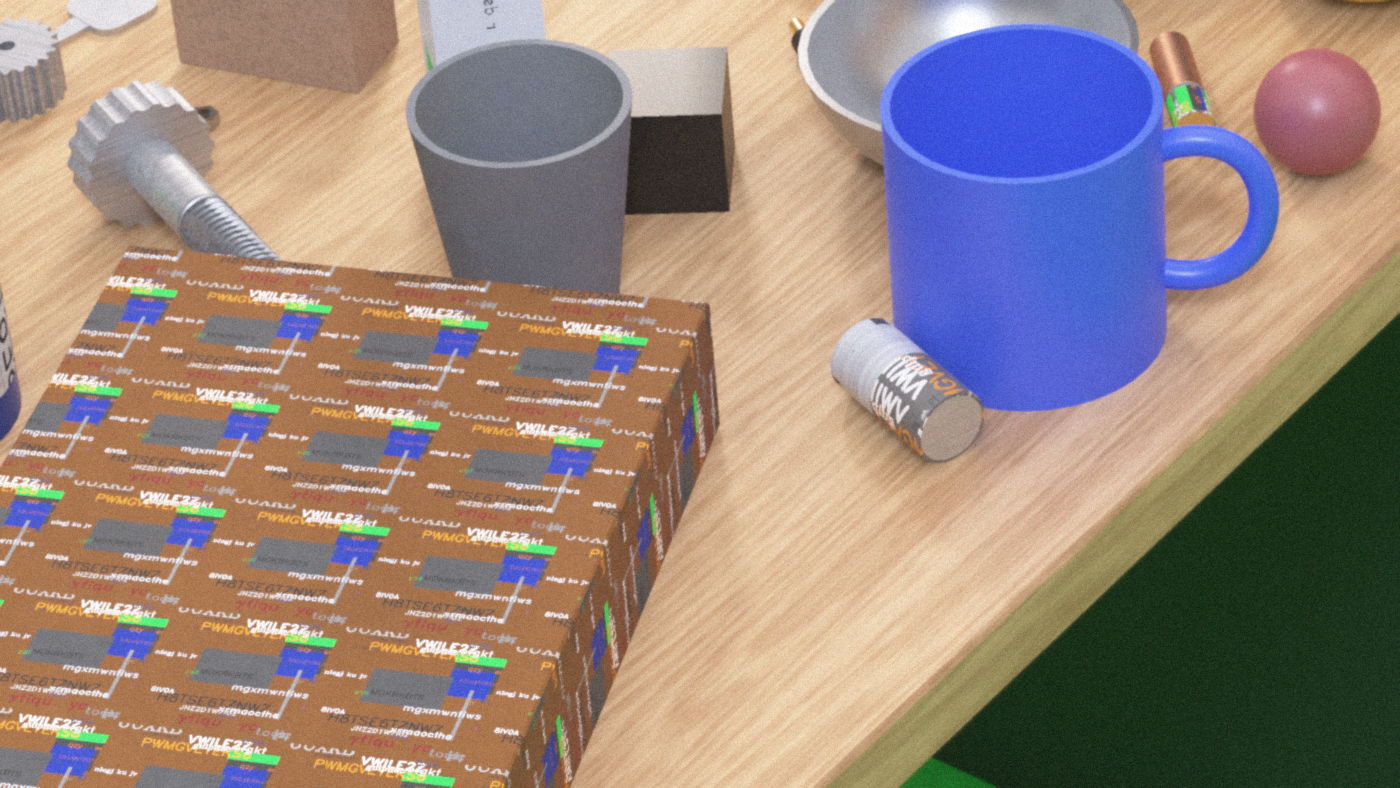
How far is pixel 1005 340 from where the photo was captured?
5.363 feet

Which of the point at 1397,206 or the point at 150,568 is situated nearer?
the point at 150,568

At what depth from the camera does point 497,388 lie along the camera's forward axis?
159.8 centimetres

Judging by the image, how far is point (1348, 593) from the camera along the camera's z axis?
2283mm

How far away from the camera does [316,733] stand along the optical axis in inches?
58.02

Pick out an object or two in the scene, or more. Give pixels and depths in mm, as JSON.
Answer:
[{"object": "cup", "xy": [527, 162], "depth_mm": 1635}, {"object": "ball", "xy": [1317, 111], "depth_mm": 1714}]

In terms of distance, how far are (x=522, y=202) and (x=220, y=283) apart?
3.98 inches

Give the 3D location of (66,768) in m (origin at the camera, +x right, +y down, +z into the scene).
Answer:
(-0.181, 0.107, 1.469)

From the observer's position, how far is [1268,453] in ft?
7.440

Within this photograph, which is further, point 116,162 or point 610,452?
point 116,162

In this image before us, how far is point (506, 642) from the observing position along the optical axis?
1.500 m

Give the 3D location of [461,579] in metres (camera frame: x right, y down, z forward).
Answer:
(-0.071, 0.055, 1.524)

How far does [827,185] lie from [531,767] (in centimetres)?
34.5

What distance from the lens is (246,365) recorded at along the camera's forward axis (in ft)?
5.303

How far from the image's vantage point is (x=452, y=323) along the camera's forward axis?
5.336 ft

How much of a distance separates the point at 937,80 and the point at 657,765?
269mm

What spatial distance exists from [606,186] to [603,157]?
0.044 ft
